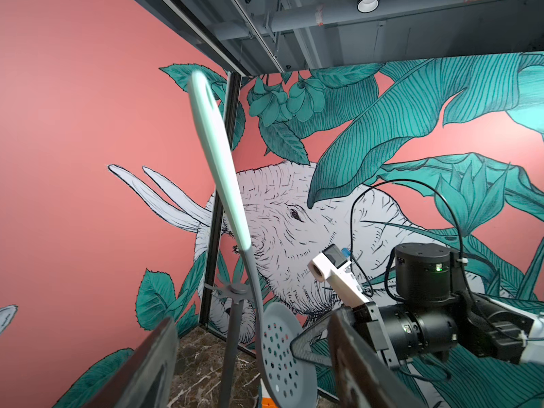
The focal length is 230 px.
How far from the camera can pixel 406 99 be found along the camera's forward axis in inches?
26.56

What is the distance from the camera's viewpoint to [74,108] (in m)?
0.441

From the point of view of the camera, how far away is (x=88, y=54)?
0.450m

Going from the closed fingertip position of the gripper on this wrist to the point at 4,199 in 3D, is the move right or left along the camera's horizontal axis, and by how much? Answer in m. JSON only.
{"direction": "left", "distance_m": 0.470}

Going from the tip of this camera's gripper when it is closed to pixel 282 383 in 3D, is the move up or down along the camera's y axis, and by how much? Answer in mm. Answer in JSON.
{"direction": "down", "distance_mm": 128}

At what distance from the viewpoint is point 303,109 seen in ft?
2.595

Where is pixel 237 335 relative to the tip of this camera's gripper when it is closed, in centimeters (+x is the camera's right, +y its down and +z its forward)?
(-4.7, 14.3, 26.0)

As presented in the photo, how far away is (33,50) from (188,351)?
2.746 ft

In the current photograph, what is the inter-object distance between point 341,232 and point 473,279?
0.332 metres

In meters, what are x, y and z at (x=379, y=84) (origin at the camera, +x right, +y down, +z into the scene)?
(0.313, -0.329, 0.698)

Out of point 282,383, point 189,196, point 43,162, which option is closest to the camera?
point 282,383

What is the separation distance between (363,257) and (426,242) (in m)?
0.167

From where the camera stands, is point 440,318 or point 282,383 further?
point 440,318

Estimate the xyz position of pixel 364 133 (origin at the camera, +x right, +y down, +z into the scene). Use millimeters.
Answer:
(276, -202, 720)

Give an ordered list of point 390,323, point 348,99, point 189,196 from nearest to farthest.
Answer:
point 390,323, point 348,99, point 189,196

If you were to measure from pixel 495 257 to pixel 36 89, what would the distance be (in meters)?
1.070

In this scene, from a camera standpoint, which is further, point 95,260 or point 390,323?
point 95,260

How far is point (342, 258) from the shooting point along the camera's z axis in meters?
0.343

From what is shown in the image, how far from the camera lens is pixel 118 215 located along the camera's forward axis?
1.867 feet

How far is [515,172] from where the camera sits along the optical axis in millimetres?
606

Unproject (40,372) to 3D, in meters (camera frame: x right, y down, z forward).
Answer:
(-0.498, 0.340, 0.452)

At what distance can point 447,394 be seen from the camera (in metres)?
0.673

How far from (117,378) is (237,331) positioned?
326mm

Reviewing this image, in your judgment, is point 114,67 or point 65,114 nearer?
point 65,114

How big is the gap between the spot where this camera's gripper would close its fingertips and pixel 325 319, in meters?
0.240

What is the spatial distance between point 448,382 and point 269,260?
573 millimetres

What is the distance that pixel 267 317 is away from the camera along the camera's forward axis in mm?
269
